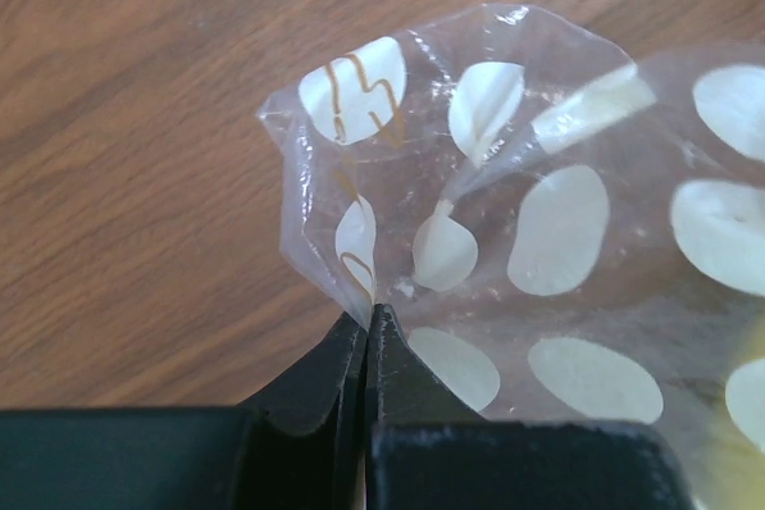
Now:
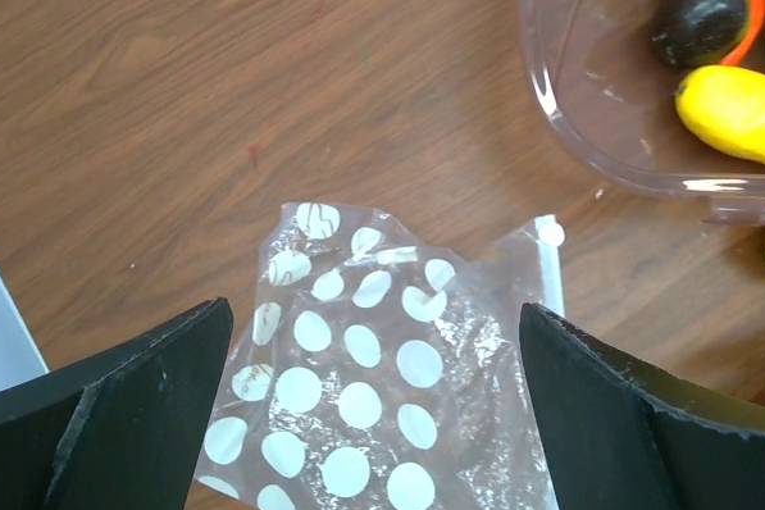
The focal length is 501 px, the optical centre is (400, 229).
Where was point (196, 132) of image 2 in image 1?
out of view
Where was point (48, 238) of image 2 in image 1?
out of view
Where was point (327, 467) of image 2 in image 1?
out of view
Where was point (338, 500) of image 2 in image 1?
out of view
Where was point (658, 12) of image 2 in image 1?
out of view
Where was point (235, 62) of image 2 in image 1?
out of view
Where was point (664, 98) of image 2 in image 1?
out of view
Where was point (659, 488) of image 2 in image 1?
on the gripper
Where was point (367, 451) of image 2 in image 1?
out of view
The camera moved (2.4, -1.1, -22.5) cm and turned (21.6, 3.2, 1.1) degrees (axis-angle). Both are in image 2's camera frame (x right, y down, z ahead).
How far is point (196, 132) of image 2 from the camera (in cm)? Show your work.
In image 1: out of view, so can't triangulate
Depth ≈ 41.9 cm
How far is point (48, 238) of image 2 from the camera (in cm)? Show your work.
In image 1: out of view, so can't triangulate
Depth ≈ 41.3 cm
